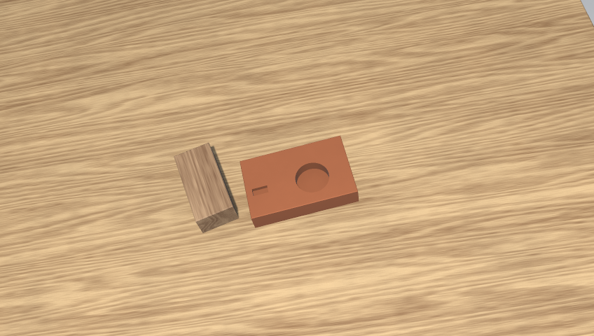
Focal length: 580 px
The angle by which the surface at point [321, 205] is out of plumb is 0 degrees.
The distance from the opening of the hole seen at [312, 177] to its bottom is 1.1 centimetres.
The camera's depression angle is 59 degrees.
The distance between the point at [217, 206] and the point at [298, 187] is 7.7 centimetres.
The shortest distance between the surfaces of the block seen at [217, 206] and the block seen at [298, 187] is 1.3 centimetres.
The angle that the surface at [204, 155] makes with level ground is 0 degrees.
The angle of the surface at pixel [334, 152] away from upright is 90 degrees.
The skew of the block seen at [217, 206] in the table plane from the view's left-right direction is 68 degrees.
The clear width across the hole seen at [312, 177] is 3.1 centimetres.
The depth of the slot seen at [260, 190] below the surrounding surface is 0.4 centimetres.
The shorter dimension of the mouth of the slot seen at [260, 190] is 0.7 centimetres.
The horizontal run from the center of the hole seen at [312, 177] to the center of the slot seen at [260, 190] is 4.9 centimetres.
